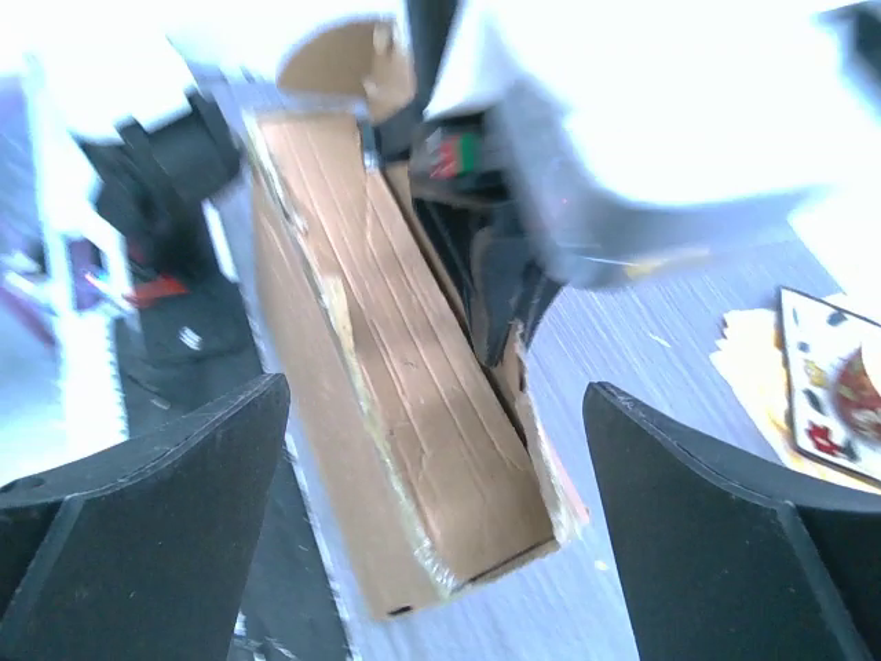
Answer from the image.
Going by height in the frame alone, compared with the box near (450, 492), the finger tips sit higher.
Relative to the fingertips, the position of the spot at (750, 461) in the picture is lower.
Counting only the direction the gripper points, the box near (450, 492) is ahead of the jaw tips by 0.006 meters.
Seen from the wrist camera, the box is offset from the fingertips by 0.006 meters right.
